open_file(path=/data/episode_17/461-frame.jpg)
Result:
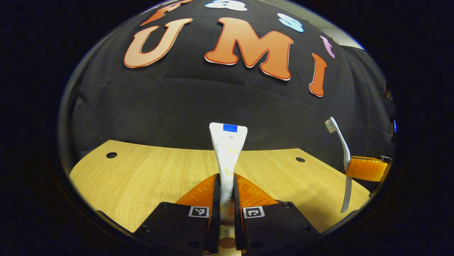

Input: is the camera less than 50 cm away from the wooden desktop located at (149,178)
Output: yep
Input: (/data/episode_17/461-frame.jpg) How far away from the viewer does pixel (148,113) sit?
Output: about 34.2 cm
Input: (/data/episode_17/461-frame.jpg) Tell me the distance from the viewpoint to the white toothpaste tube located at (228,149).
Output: about 13.4 cm
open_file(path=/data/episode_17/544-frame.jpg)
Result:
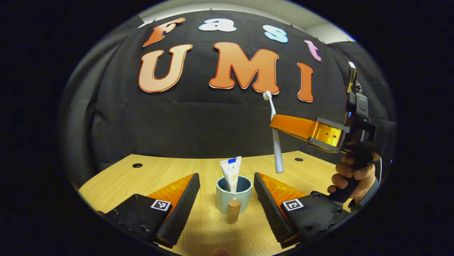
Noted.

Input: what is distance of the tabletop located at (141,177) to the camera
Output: about 31.6 cm
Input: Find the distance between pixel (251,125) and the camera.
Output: about 56.4 cm
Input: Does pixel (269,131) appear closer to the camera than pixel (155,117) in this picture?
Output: nope
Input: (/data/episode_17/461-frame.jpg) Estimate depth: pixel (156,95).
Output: about 32.4 cm
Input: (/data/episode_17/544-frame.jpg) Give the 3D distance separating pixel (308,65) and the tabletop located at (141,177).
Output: about 117.4 cm
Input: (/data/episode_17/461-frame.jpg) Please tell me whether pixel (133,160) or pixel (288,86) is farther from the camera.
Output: pixel (288,86)
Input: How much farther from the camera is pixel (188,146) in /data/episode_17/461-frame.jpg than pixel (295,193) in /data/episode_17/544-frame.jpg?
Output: 36.0 cm
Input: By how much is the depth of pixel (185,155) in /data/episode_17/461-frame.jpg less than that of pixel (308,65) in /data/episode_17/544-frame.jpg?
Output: 10.2 cm
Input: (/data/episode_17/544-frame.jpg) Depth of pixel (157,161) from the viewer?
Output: about 47.0 cm
